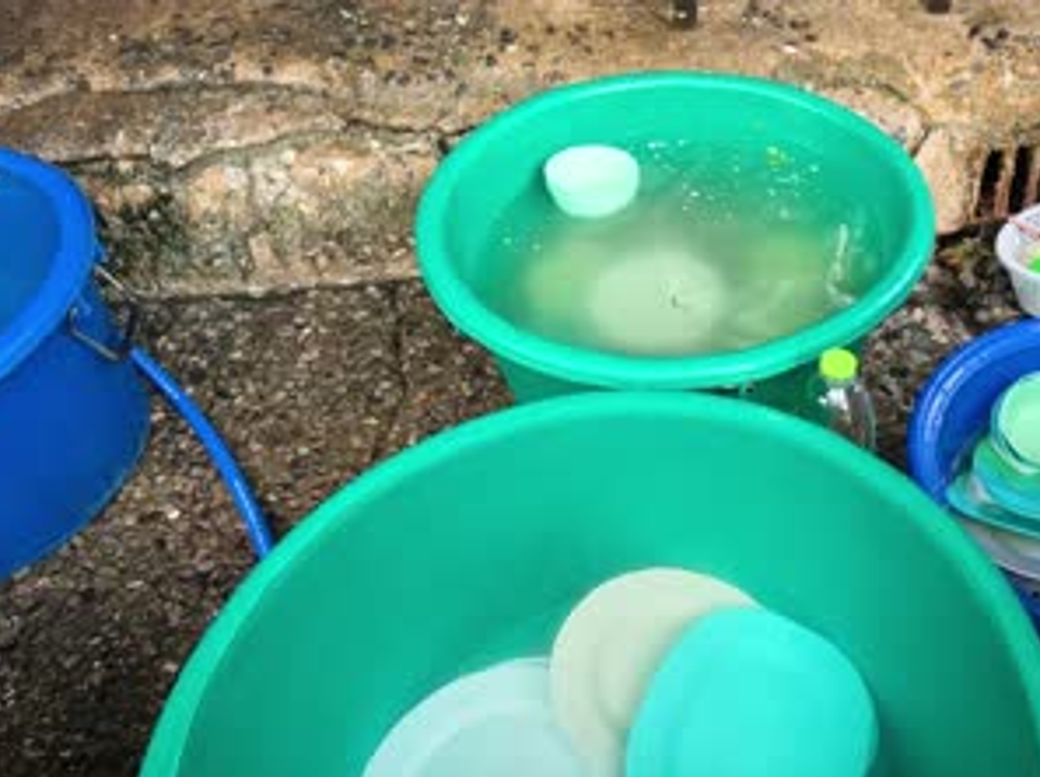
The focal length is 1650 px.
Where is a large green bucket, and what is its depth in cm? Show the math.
Position in the image: (695, 131)
Edge pixels: (418, 236), (929, 204)
Apparent span = sqrt((929 - 418)^2 + (236 - 204)^2) = 512 px
Real span: about 52.3 cm
Depth = focal length * real span / apparent span = 1650 * 52.3 / 512 = 168.5 cm
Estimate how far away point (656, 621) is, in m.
1.52
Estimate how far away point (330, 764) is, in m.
1.42
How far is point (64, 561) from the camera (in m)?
1.79
